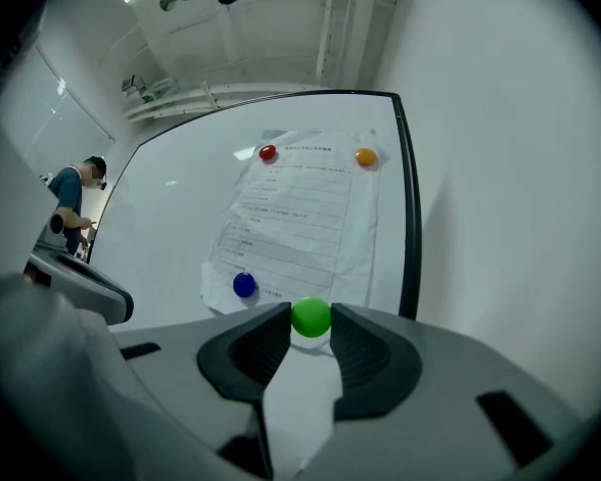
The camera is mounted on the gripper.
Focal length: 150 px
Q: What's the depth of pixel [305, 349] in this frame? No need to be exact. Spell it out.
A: Fifteen centimetres
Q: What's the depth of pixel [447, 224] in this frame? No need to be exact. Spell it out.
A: Twenty-seven centimetres
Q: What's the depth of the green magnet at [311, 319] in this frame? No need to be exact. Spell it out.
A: Eleven centimetres
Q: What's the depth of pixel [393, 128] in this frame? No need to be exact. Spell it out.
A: Nineteen centimetres
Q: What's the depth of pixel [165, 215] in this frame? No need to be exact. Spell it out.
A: Twenty-six centimetres
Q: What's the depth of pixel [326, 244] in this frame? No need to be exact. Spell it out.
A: Seventeen centimetres
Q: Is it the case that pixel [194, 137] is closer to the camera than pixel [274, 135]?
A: No
